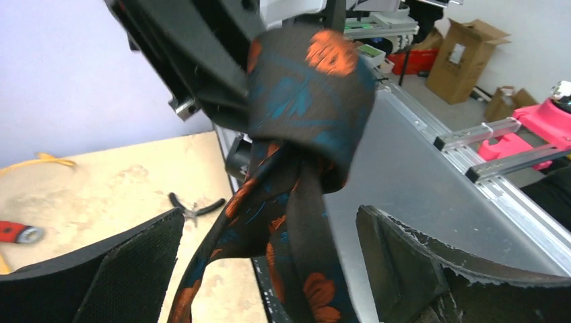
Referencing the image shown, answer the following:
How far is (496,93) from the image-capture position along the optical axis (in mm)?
2170

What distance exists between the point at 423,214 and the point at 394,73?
2.20 metres

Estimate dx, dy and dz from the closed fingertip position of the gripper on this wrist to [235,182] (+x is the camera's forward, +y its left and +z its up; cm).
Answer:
(47.3, 10.9, -1.4)

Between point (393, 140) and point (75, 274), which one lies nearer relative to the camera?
point (75, 274)

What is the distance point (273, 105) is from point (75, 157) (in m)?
0.73

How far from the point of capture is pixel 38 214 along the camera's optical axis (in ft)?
1.79

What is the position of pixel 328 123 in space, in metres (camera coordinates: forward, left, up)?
(0.114, -0.015, 0.016)

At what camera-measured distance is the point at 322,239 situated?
107 mm

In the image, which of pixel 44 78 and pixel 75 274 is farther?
pixel 44 78

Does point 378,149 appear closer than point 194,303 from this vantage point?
No

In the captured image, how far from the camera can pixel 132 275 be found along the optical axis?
0.325 feet

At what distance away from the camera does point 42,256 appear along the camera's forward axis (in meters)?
0.49

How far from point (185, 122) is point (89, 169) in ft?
0.78

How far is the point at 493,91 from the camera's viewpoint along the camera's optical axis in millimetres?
2322

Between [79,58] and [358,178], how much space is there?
0.63 meters

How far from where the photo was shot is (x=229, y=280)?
1.561ft

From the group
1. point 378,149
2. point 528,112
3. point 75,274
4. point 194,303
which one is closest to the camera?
point 75,274

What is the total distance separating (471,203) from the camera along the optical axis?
61.0 centimetres

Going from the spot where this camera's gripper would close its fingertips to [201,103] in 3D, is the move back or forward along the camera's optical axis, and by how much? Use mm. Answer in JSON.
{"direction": "forward", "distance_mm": 38}

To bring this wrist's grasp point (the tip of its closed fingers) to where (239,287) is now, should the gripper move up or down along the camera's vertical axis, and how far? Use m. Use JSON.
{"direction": "down", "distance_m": 0.176}

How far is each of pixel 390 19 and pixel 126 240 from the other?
1419 millimetres

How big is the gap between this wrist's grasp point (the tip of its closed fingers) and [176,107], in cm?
10.7

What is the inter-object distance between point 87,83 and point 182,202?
324 mm

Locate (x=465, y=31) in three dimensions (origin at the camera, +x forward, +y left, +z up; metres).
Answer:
(2.122, -1.304, 0.988)

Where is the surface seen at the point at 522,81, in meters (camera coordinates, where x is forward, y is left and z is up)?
(2.112, -1.721, 0.611)

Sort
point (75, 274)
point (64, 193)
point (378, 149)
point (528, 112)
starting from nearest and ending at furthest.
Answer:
point (75, 274) → point (64, 193) → point (378, 149) → point (528, 112)

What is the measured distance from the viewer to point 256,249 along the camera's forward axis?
5.49 inches
